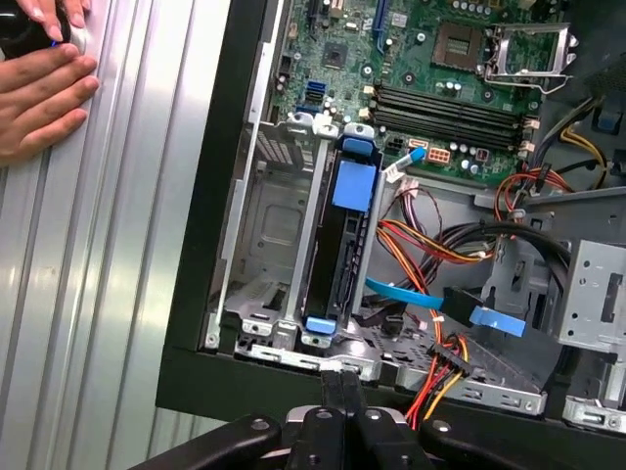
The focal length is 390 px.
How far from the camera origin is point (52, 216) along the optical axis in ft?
1.253

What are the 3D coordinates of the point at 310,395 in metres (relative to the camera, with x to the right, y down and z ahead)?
(-0.001, 0.085, 0.211)

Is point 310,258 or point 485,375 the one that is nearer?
point 310,258

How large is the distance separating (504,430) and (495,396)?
0.060 feet

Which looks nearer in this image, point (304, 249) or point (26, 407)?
point (304, 249)

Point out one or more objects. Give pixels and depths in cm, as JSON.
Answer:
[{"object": "disk", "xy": [345, 245], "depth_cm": 22.8}]

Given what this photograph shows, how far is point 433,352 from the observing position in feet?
0.713

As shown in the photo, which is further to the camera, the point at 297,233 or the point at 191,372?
the point at 297,233

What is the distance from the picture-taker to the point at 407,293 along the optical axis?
27.0cm

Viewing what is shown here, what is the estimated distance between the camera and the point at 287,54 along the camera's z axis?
358 mm

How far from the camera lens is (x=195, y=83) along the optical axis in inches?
14.90

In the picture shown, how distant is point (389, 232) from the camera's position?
0.354 metres

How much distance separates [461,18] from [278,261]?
0.938ft

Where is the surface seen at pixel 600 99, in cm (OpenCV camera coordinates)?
(25.7, -12.6, 34.2)

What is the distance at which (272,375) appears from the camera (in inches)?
8.32

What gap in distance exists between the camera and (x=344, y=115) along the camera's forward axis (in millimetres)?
359

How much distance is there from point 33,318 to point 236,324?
0.295 m

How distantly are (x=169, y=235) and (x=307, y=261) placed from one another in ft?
0.683
